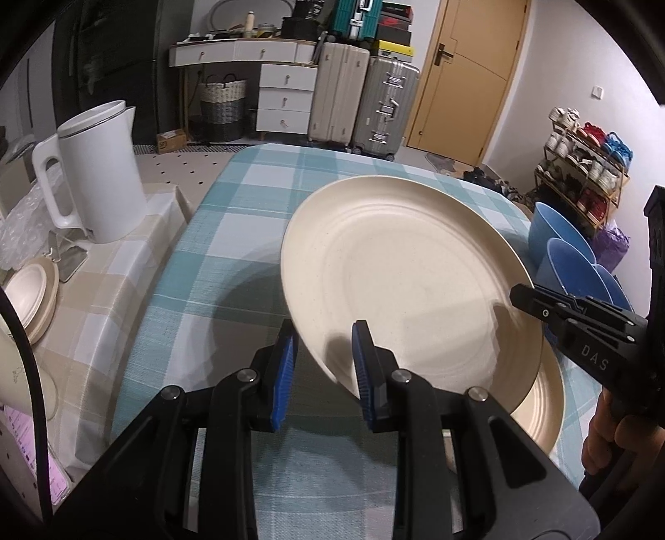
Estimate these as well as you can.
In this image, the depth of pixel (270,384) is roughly 3.0in.
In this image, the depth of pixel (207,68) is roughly 58.7in.
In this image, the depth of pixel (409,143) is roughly 98.3in.
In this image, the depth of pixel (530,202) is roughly 65.8in.
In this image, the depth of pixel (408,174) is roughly 22.8in.
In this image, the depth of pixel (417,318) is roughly 6.6in.
